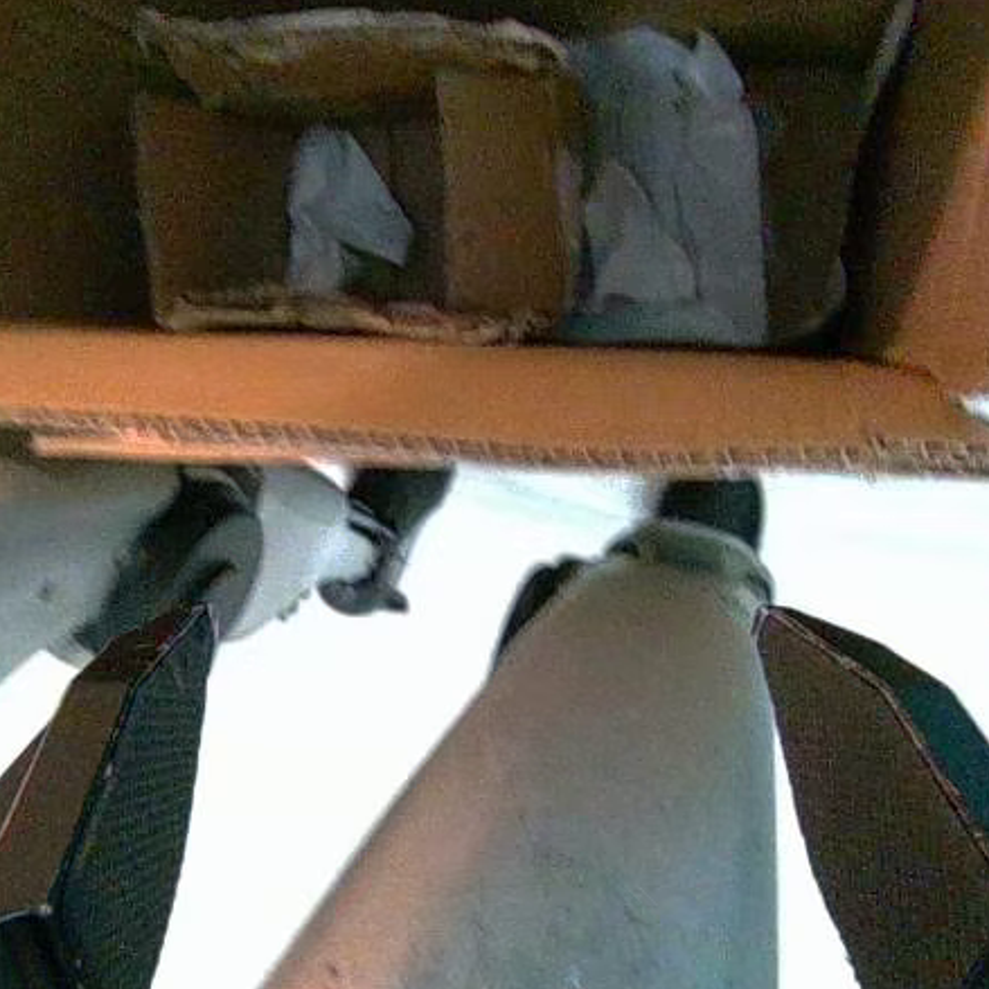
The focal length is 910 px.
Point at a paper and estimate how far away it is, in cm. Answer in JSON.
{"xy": [345, 217], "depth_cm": 46.0}
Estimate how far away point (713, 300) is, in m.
0.411
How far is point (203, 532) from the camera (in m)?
0.294
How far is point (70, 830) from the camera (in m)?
0.071
